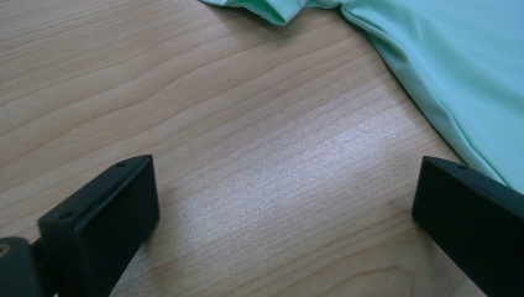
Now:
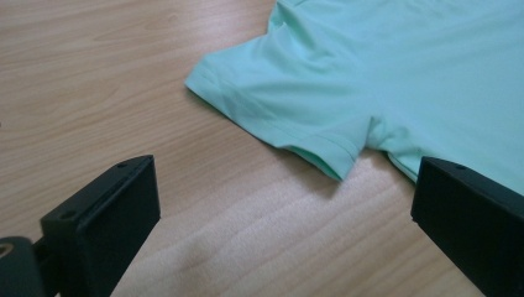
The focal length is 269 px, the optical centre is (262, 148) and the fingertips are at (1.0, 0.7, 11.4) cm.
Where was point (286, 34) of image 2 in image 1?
out of view
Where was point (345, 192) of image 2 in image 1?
[292, 45]
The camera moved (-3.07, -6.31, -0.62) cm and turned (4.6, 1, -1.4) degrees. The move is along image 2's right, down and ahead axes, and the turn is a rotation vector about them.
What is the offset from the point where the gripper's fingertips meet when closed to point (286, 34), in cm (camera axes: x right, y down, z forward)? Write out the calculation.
In image 1: out of view, so can't triangulate
Depth by eye ≈ 20.6 cm
Right of the camera = (x − centre x) × depth ÷ focal length = (286 − 262) × 20.6 ÷ 269 = 1.8 cm
Down from the camera = (y − centre y) × depth ÷ focal length = (34 − 148) × 20.6 ÷ 269 = -8.7 cm
Offset = (right, down, depth) − fingertips = (1.8, -8.7, 20.6) − (1.0, 0.7, 11.4) = (0.8, -9.4, 9.2) cm
Would closing now pinch that exact spot? no
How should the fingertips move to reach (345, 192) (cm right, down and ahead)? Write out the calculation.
In image 1: (292, 45)
Lens distortion: small
Without the rotation = (292, 45) rotated by (-4.6, -1, 1.4) degrees = (289, 70)
Disparity in y = 70 − 192 = -122 px
Pixels from centre = 70 − 148 = -78 px
Depth = (focal length × move down − pixels from centre × move ahead) ÷ disparity = (269 × (-6.31) − (-78) × (-0.62)) ÷ (-122) = (-1697.39 − 48.36) ÷ (-122) = -1745.75 ÷ (-122) = 14.3 cm
Right of the camera = (x − centre x) × depth ÷ focal length = (345 − 262) × 14.3 ÷ 269 = 4.4 cm
Down from the camera = (y − centre y) × depth ÷ focal length = (192 − 148) × 14.3 ÷ 269 = 2.3 cm
Offset = (right, down, depth) − fingertips = (4.4, 2.3, 14.3) − (1.0, 0.7, 11.4) = (3.4, 1.6, 2.9) cm
Would closing now pinch that exact spot? no
